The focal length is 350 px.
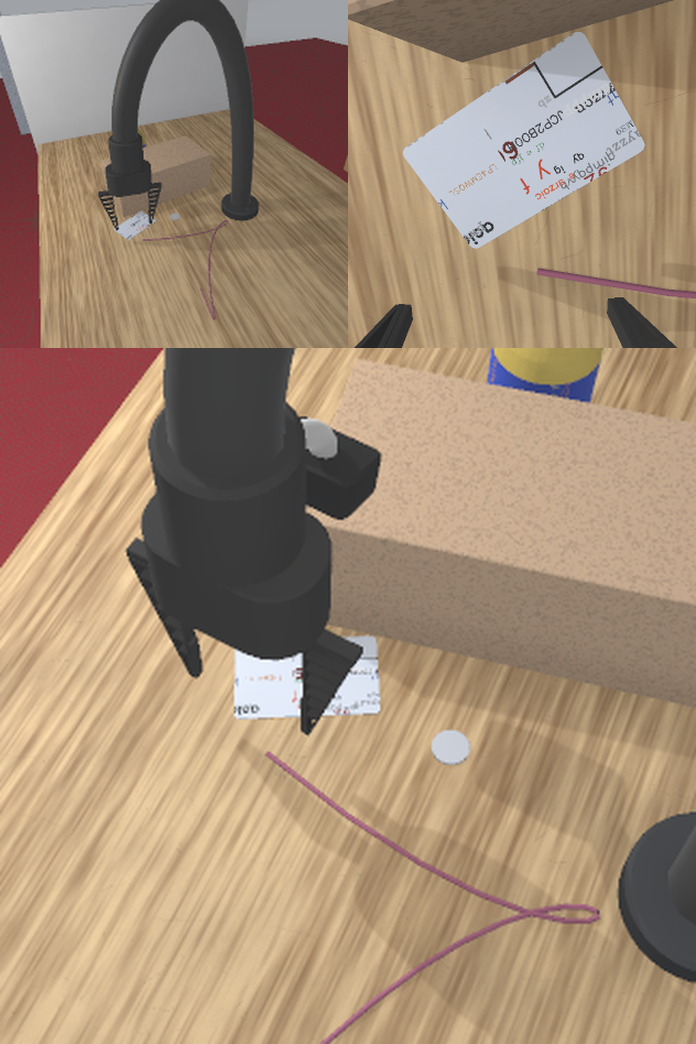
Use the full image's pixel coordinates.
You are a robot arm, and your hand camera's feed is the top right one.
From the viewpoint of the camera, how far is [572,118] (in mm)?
139

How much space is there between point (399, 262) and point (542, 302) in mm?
69

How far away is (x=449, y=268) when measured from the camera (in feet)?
0.513

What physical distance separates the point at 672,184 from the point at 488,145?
79 millimetres

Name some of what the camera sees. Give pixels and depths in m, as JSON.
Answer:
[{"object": "card", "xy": [526, 142], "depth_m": 0.141}]

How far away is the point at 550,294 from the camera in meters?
0.161

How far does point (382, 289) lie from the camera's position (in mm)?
159

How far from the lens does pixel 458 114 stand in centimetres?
13.8

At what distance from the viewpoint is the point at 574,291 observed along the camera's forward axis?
16.1cm

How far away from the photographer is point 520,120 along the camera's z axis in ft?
0.456

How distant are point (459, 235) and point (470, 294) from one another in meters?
0.031

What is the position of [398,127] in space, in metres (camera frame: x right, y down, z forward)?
(-0.051, -0.019, 0.140)

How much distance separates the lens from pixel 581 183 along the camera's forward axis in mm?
146

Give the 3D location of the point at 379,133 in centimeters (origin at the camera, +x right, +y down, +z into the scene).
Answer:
(-5.9, -1.7, 14.0)

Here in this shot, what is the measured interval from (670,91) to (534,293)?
0.105 meters
